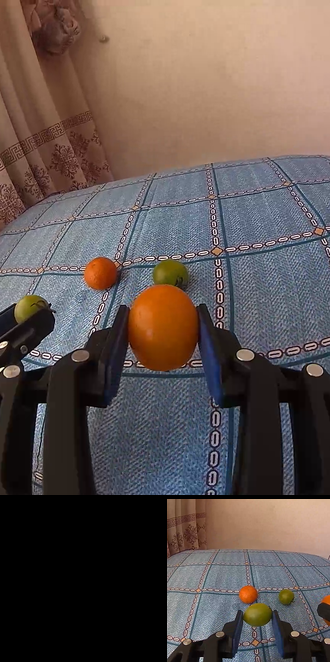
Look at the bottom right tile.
Which is the more faraway one, the large green fruit at [257, 615] or the small green fruit at [286, 596]?
Answer:
the small green fruit
Tell me if the small green fruit at [286, 596] would slide into a 3 inches opening without touching the sides.
Answer:
yes
